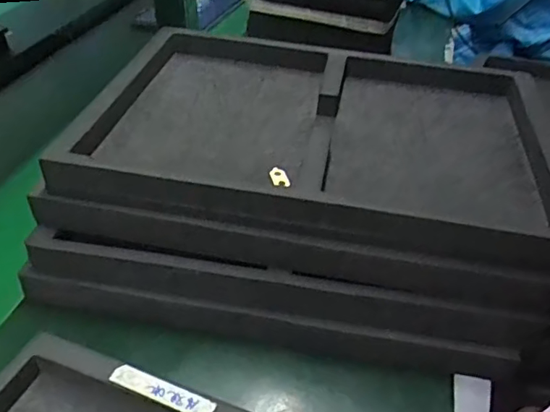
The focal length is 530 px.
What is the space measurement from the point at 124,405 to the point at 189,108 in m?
0.289

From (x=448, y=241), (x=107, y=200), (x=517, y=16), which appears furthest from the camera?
(x=517, y=16)

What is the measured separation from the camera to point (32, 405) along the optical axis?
39.6 centimetres

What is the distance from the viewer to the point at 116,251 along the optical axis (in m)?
0.440

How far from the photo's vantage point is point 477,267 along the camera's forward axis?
15.74 inches

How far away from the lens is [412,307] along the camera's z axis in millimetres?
427

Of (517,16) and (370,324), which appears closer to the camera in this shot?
(370,324)

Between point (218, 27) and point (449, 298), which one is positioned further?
point (218, 27)

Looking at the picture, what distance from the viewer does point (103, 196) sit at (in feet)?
1.425

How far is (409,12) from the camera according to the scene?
3.457 feet

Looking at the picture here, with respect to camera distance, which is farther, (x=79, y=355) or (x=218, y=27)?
(x=218, y=27)

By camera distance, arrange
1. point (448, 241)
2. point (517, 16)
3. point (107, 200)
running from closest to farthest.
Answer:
point (448, 241), point (107, 200), point (517, 16)

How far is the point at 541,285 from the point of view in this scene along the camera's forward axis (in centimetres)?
40.5

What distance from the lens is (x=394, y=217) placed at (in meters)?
0.395

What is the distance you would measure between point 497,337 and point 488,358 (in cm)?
2.4

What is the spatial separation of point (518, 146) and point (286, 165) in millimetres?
221

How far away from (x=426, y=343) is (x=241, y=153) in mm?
229

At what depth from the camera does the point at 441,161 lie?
1.573 ft

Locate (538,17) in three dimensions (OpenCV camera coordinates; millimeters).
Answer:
(493, -353, 975)

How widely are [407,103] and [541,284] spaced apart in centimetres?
23.4

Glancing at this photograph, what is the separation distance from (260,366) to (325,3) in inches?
23.84

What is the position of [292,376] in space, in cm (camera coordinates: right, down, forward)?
(1.4, 14.2, 43.8)

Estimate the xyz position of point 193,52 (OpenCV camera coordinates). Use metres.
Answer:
(-0.096, -0.181, 0.620)
